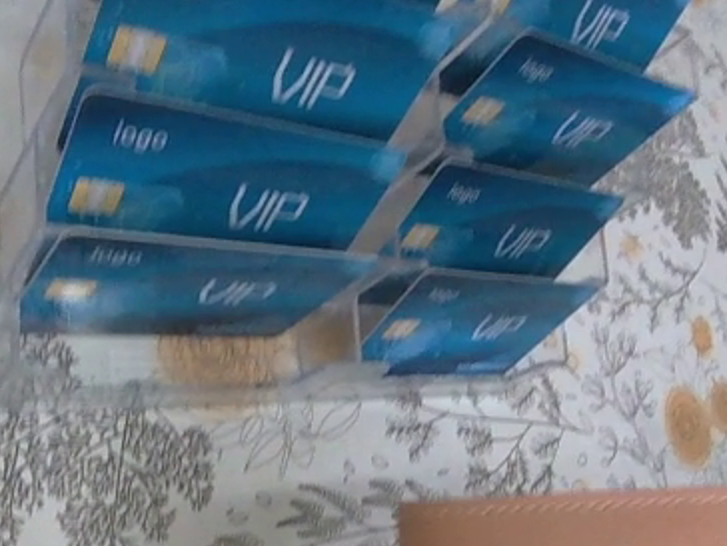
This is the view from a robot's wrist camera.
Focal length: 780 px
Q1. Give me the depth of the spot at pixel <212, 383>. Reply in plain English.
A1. It's about 227 mm away.

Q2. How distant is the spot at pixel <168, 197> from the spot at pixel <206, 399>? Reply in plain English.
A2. Around 73 mm, point to point.

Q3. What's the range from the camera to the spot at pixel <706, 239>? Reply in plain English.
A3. It's roughly 455 mm from the lens.

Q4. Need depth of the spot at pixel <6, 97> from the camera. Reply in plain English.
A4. Its depth is about 207 mm.

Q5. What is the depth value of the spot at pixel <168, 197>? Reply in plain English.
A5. Close to 175 mm.

